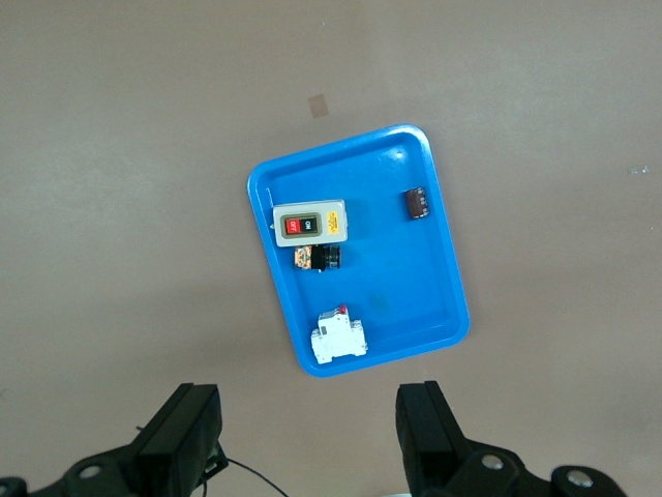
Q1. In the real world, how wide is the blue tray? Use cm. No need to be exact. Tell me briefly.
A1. It measures about 26 cm.

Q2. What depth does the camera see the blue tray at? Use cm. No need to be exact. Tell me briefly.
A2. It's about 61 cm away.

